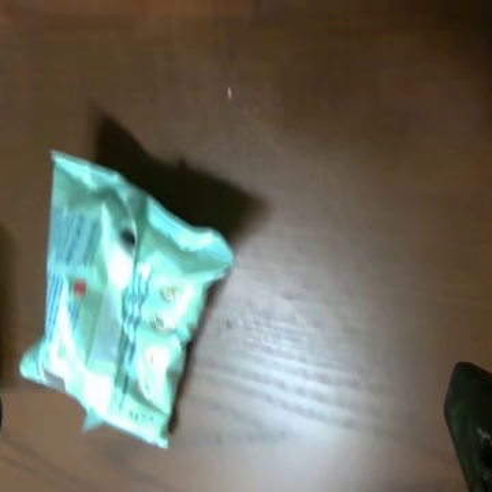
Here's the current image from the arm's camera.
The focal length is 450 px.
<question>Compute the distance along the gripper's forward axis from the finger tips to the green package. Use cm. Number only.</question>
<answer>8.5</answer>
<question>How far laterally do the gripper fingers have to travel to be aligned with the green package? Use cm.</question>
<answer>3.2 left</answer>
